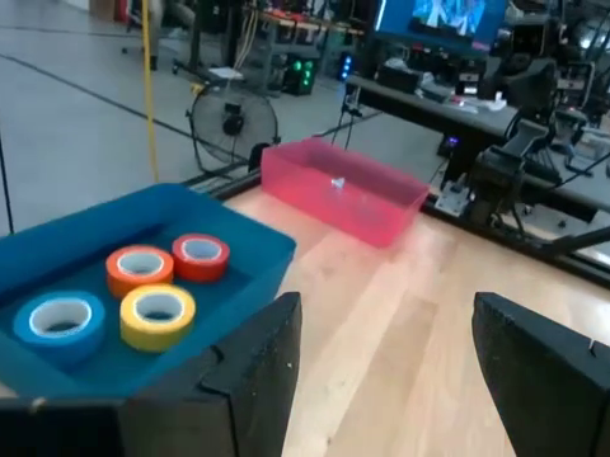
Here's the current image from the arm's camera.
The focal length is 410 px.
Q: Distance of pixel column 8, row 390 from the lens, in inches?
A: It's roughly 12.3 inches from the lens.
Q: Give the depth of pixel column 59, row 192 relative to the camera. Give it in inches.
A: 86.5 inches.
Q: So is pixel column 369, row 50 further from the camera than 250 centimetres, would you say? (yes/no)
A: no
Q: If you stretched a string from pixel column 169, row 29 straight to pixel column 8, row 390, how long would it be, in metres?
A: It comes to 5.584 metres.
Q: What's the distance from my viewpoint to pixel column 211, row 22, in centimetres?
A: 464.0 centimetres, roughly.
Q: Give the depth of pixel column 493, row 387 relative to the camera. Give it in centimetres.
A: Roughly 8.9 centimetres from the viewpoint.
